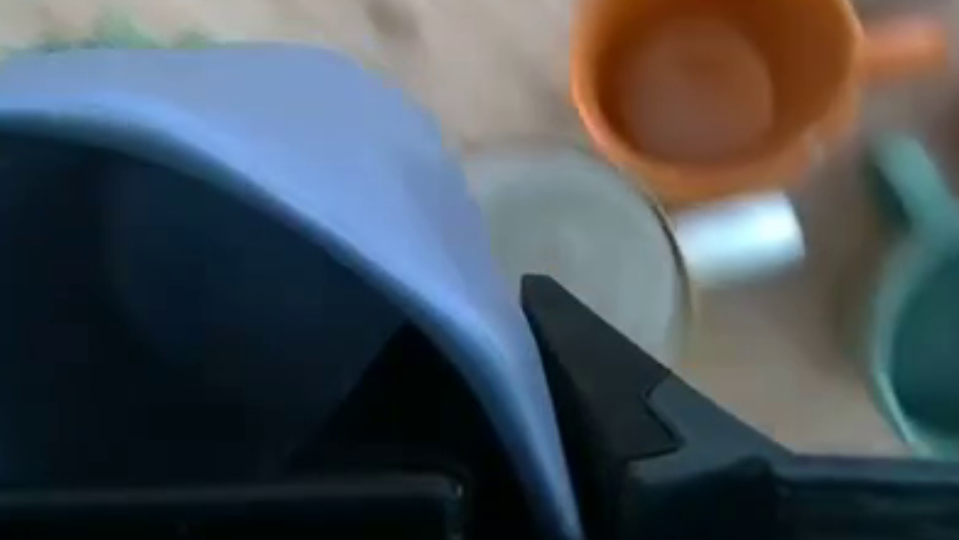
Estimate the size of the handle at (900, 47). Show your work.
Real size ≈ 2.6 cm
Opposite edges: (862, 47), (945, 47)
Size in the image = 945 - 862 = 83 px
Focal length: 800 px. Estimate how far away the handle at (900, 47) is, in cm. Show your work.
Distance from the camera = focal length · real size / size in the image = 800 · 2.6 / 83 = 25.1 cm
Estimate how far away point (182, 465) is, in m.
0.131
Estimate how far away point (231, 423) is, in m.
0.141
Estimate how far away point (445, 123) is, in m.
0.421
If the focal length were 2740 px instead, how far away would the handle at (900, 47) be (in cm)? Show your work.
Distance from the camera = focal length · real size / size in the image = 2740 · 2.6 / 83 = 85.8 cm
